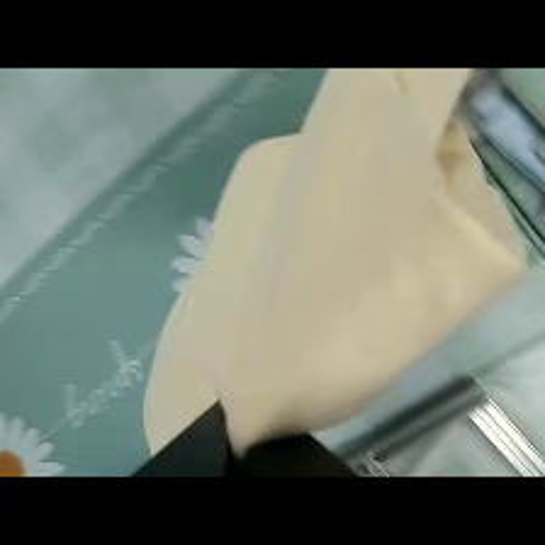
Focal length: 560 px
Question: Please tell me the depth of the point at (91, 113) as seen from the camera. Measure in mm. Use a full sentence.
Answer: From where the picture was taken, the point at (91, 113) is about 488 millimeters away.

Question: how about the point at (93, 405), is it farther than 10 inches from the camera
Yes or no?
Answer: yes

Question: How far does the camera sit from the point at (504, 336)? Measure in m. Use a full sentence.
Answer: The point at (504, 336) lies at roughly 0.449 meters from the camera.

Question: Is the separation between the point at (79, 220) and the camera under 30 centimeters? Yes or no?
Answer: no

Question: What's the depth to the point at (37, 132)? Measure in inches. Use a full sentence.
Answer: The z-distance from the camera to the point at (37, 132) is 19.6 inches.

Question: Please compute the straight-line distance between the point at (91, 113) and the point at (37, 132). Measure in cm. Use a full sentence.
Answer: The distance of the point at (91, 113) from the point at (37, 132) is about 5.3 centimeters.

